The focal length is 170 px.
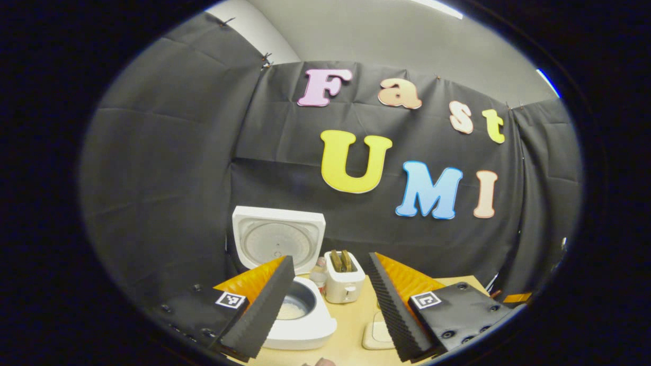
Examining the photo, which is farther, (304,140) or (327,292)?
(304,140)

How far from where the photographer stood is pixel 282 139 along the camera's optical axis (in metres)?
0.917

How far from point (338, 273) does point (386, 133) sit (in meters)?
0.776

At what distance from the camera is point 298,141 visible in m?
0.899

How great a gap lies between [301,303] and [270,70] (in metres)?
1.558

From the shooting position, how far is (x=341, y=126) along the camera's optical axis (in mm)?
856

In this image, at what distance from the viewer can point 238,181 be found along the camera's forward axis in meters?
0.943

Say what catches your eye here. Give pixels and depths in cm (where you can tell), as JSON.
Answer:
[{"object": "rice cooker", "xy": [304, 314]}, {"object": "white toaster", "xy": [344, 282], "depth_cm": 49.8}]

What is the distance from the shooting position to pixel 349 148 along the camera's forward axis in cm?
84.6

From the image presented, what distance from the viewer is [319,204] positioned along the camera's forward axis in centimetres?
86.7

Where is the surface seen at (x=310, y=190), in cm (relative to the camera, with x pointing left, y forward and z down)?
(8.0, 87.8, 4.7)

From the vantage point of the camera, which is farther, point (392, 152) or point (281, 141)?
point (281, 141)

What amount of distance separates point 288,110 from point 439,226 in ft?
3.790

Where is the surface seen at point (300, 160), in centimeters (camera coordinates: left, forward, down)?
(13.4, 89.1, -13.9)

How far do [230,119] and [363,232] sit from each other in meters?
1.070

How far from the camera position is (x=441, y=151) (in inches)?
29.14

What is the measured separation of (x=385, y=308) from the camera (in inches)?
2.96

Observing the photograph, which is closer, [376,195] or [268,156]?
[376,195]
